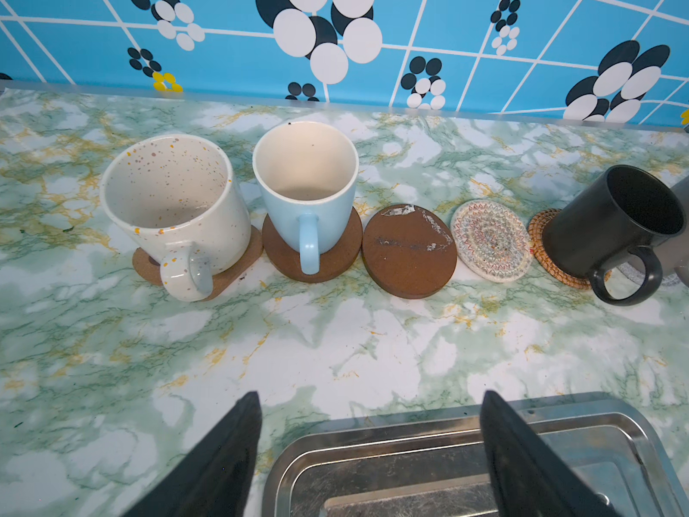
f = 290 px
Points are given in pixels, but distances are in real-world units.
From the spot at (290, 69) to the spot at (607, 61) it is 50.2 cm.
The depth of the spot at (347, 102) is 46.5 cm.
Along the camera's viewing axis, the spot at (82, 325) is 28.1 cm out.
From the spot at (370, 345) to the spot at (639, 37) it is 57.9 cm.
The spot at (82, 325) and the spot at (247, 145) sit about 24.2 cm from each other.
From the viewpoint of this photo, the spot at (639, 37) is 37.8 cm away.
